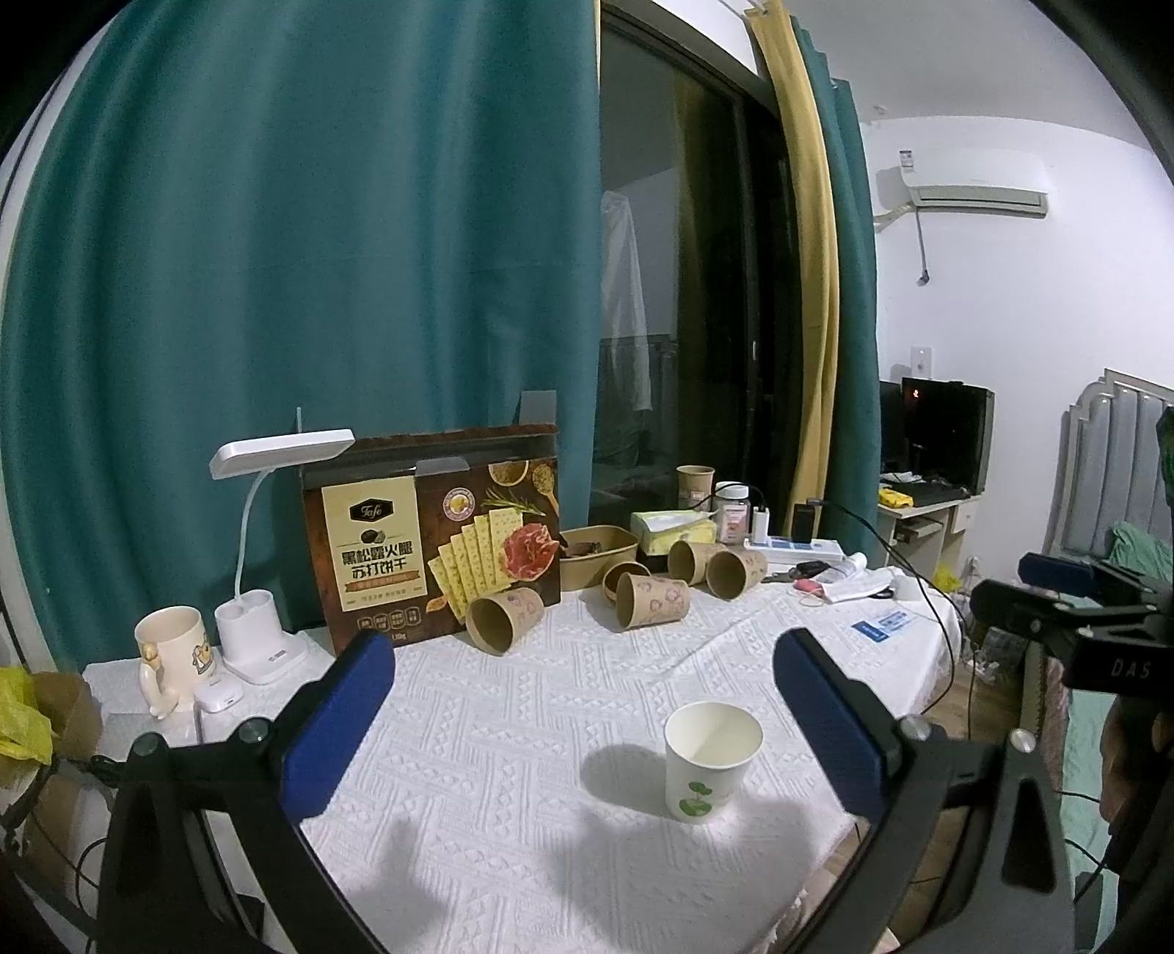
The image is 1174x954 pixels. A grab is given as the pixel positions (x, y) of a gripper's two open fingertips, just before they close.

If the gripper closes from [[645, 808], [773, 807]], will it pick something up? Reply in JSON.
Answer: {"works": false, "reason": "slips"}

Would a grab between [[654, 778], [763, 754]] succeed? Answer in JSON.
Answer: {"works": true}

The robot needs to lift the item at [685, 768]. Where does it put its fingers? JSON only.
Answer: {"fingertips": [[651, 749], [765, 768]]}

